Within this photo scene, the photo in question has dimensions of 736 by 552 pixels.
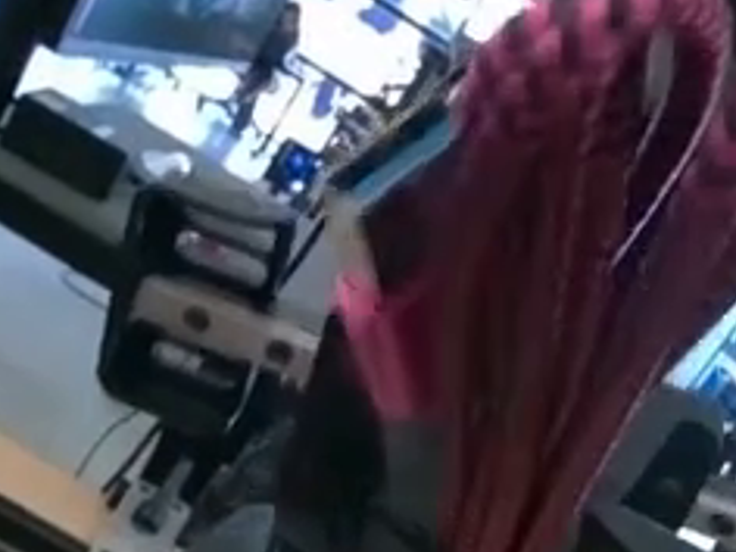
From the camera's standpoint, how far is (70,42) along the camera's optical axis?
931mm

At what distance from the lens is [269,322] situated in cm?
23.2

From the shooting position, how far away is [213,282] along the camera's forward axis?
0.237 meters

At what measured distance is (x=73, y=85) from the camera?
103.1 centimetres

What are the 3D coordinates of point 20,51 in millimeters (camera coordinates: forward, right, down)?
(926, -317, -203)

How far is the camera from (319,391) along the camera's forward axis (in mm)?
206

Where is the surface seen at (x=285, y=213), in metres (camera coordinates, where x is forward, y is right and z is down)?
(0.236, -0.019, -0.014)

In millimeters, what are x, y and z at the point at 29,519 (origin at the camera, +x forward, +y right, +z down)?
(663, -229, 165)

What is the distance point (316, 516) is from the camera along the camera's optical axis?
0.210 metres

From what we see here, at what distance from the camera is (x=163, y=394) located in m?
0.244

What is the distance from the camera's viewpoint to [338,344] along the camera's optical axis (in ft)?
0.664

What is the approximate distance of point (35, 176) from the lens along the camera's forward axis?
1.024 meters
